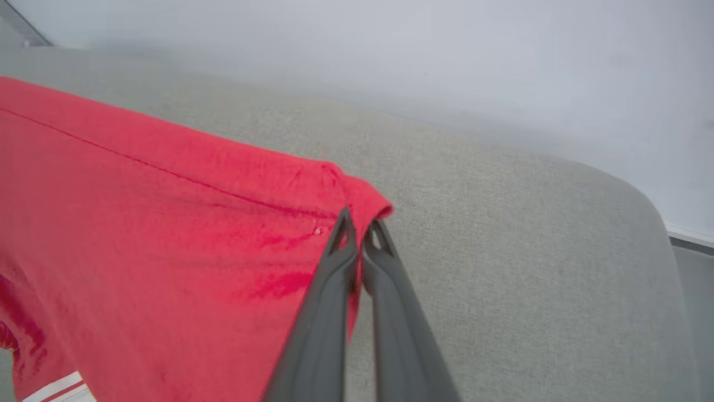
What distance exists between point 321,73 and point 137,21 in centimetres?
38.2

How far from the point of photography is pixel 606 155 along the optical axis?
1.598 feet

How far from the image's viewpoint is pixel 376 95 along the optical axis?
20.23 inches

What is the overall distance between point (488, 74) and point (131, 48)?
730 mm

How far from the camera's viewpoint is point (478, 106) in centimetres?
47.5

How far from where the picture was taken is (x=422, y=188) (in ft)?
1.027

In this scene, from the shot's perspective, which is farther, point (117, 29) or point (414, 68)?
point (117, 29)

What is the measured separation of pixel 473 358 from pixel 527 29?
1.312ft

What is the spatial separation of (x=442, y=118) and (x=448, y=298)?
0.366 meters

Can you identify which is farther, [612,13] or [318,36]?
[318,36]

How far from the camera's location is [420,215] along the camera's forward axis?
11.66 inches

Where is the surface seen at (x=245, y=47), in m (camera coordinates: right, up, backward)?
(-0.204, 0.277, -0.502)

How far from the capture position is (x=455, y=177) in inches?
12.79

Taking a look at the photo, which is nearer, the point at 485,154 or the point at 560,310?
the point at 560,310

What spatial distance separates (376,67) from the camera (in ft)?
1.522

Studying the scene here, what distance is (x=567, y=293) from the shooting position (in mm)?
270

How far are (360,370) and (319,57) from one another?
1.531 feet

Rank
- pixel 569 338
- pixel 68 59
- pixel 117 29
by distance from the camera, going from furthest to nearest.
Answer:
pixel 117 29 > pixel 68 59 > pixel 569 338

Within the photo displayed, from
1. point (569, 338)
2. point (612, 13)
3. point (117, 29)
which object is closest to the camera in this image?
point (569, 338)

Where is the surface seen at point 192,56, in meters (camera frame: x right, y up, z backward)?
(-0.338, 0.292, -0.559)

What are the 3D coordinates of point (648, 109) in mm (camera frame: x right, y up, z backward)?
(442, 132, -391)

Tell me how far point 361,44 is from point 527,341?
1.466ft

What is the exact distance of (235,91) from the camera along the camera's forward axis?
0.377 metres
